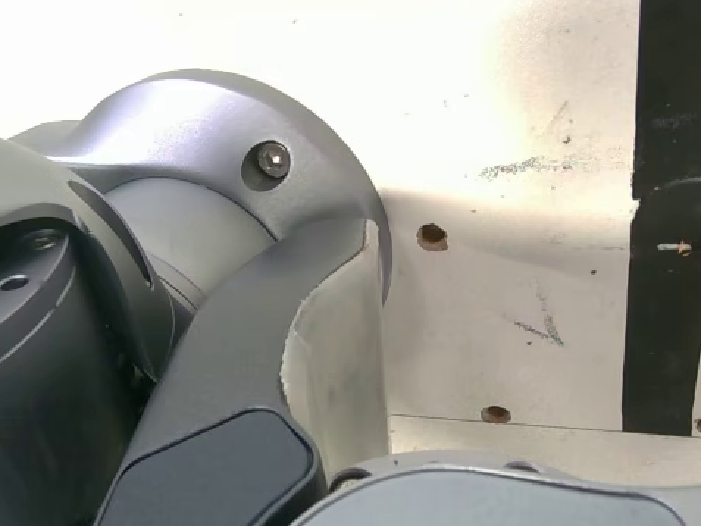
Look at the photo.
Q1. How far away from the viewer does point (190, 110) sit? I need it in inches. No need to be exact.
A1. roughly 6 inches

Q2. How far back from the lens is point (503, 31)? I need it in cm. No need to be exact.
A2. roughly 13 centimeters

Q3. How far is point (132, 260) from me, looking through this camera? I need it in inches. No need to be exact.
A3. roughly 4 inches

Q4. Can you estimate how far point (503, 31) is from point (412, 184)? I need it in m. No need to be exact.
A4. roughly 0.04 meters

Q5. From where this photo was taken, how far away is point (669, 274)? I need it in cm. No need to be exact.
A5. roughly 15 centimeters

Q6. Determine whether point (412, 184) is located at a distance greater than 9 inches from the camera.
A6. no

